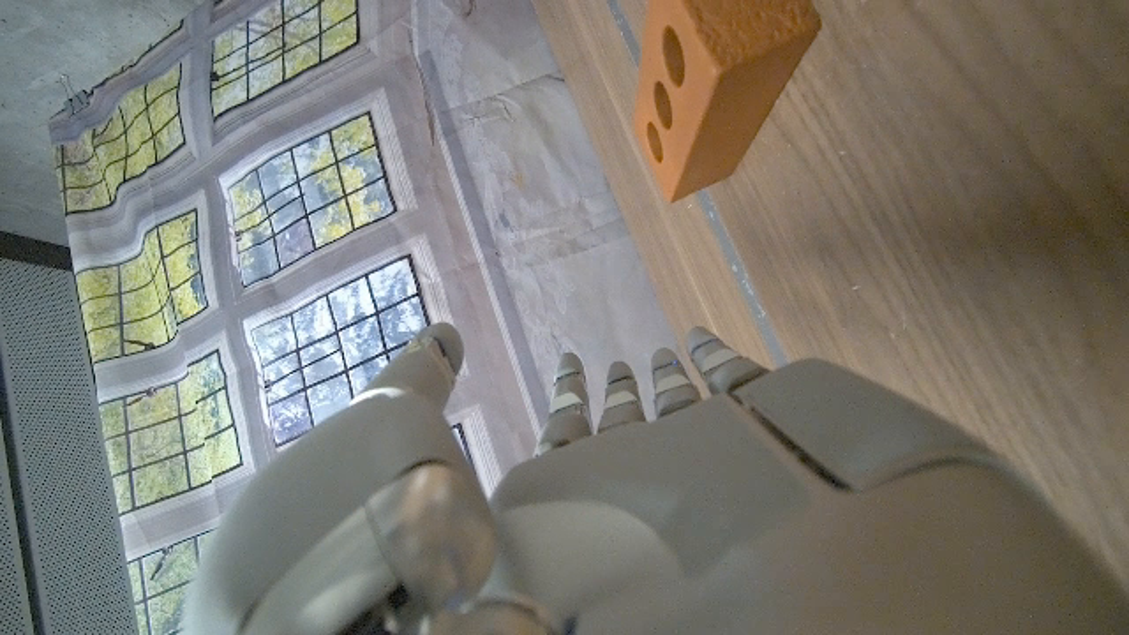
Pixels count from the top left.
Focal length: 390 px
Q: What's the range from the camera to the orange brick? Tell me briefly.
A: Estimated at 13.7 centimeters.
